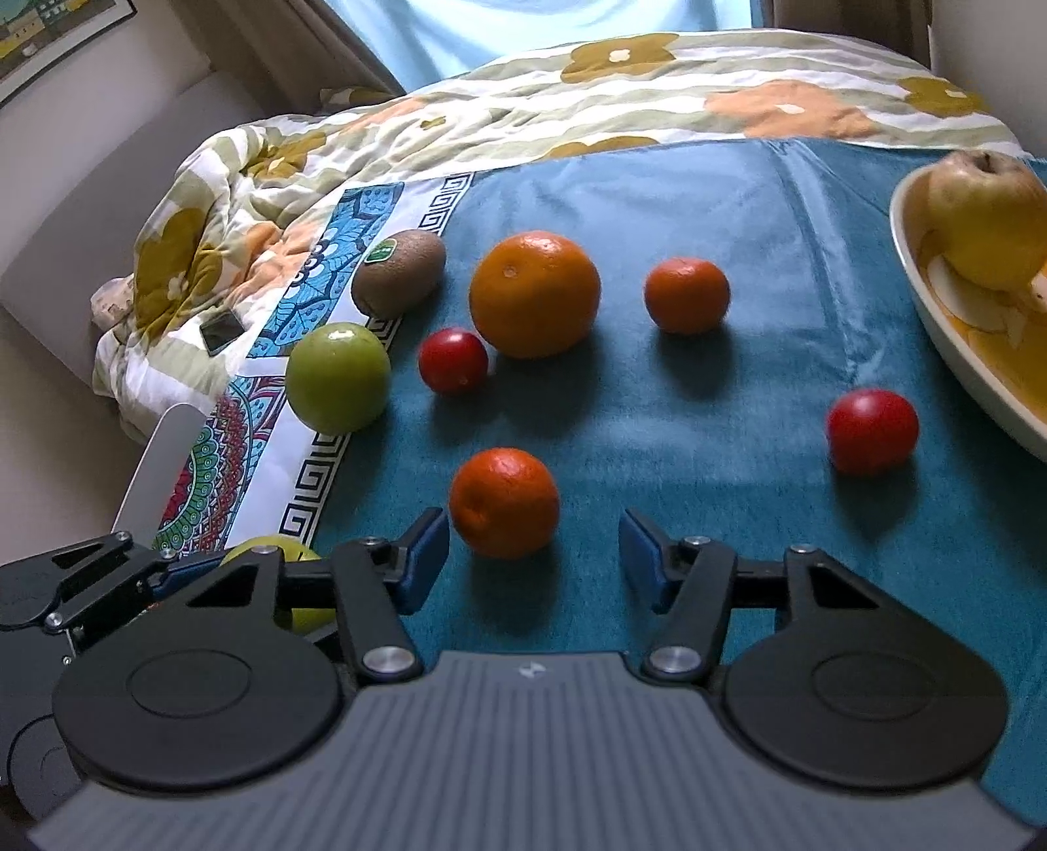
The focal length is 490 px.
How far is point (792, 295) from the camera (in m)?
0.200
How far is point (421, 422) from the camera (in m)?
0.225
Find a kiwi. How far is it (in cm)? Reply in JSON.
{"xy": [398, 269], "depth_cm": 24.9}
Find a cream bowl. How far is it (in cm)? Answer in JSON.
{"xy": [936, 341], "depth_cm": 14.2}
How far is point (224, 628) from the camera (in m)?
0.056
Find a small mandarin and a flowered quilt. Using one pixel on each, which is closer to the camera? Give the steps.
Small mandarin: pixel (504, 501), depth ≈ 15.7 cm
Flowered quilt: pixel (275, 151), depth ≈ 108.4 cm
Depths: 15.7 < 108.4
Closer: small mandarin
